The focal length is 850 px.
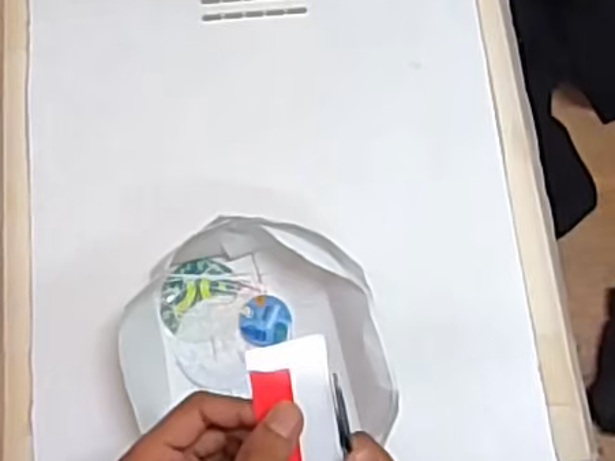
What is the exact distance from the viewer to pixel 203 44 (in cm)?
64.8

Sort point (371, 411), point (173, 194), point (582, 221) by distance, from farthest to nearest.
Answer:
point (582, 221) > point (173, 194) > point (371, 411)

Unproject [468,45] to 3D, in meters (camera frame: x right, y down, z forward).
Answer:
(0.124, -0.143, 0.654)

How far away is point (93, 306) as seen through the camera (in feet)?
1.913

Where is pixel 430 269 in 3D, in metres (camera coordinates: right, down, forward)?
(0.084, 0.026, 0.589)

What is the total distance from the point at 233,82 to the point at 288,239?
0.148 meters

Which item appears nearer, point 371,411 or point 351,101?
point 371,411

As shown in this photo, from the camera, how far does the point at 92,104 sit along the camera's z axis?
62.5 cm

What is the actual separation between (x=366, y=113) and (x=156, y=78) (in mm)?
162

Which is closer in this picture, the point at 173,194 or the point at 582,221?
the point at 173,194

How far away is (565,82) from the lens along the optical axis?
0.823 metres

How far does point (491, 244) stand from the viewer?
608 millimetres

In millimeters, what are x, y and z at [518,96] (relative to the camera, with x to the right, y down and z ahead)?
(162, -103, 654)

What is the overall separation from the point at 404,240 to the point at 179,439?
0.243 metres

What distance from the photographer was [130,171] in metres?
0.613

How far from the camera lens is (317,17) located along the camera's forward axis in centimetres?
65.8

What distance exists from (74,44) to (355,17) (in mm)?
218

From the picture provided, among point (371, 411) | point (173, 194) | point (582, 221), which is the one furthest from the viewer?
point (582, 221)

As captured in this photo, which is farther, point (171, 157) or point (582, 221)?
point (582, 221)

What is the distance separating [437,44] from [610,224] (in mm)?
271

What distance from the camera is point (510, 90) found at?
653 mm

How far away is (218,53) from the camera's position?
64.5cm

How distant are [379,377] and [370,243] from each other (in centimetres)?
9.7
